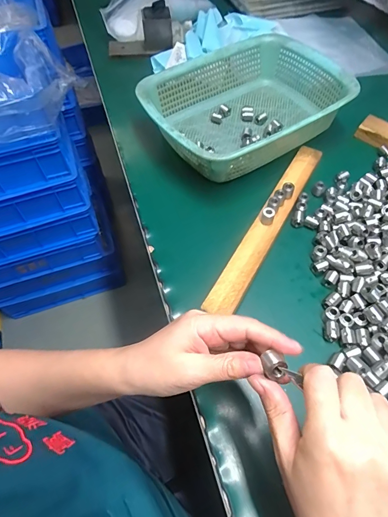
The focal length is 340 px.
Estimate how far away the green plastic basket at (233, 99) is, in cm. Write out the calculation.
Endpoints: (164, 138), (336, 65)
True size: about 29.6 cm
Apparent size = sqrt((336 - 164)^2 + (138 - 65)^2) = 187 px
Distance = focal length * true size / apparent size = 340 * 29.6 / 187 = 53.8 cm
